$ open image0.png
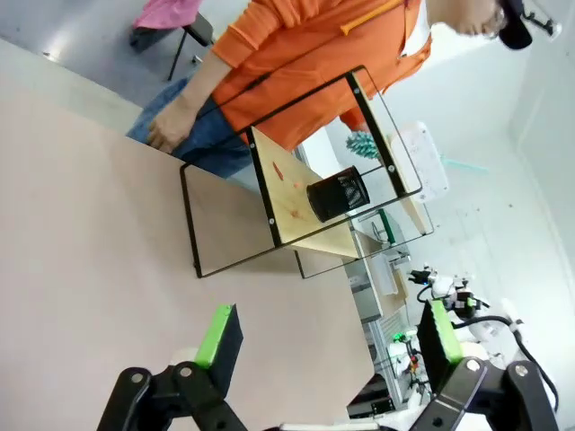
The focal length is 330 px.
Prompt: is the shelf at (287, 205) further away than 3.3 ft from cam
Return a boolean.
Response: False

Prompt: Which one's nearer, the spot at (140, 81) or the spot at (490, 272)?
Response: The spot at (140, 81).

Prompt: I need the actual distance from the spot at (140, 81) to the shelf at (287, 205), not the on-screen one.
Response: Approx. 6.4 ft.

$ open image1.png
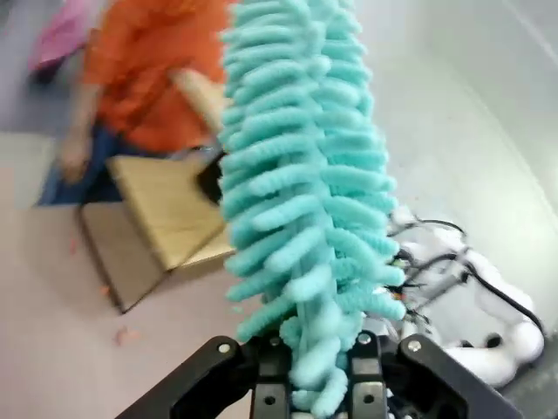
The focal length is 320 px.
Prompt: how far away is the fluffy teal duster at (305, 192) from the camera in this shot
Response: Approx. 0.4 ft.

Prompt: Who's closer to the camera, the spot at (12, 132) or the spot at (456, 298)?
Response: The spot at (12, 132).

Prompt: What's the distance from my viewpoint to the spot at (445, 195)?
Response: Approx. 10.5 ft.

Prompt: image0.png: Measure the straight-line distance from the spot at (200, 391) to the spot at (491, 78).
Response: Approx. 10.2 ft.

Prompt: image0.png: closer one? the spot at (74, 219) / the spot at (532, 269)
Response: The spot at (74, 219).

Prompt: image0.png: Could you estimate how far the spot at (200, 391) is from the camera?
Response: Approx. 0.3 ft.

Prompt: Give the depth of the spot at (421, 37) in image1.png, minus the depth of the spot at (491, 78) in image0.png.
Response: 2.1 ft.

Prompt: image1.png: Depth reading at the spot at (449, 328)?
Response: Approx. 11.1 ft.

